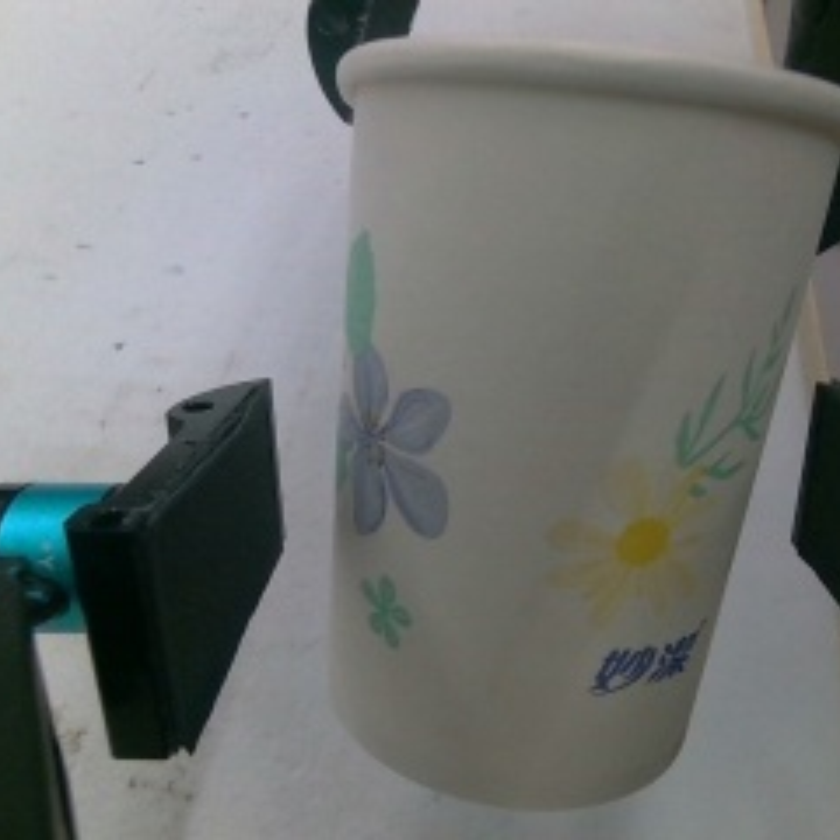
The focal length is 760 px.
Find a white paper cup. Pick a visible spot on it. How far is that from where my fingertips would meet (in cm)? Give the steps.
Where the fingertips would meet: pixel (537, 469), depth ≈ 11.4 cm
White paper cup: pixel (589, 190), depth ≈ 6.3 cm
Ahead = object depth - fingertip depth = 6.3 - 11.4 = -5.1 cm
Right of the fingertips ≈ 0.0 cm
Down from the fingertips ≈ -2.6 cm
Distance = √(ahead² + right² + down²) = √((-5.1)² + 0.0² + (-2.6)²) = 5.7 cm
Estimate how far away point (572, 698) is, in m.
0.091
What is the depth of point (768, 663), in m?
0.178
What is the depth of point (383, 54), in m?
0.076
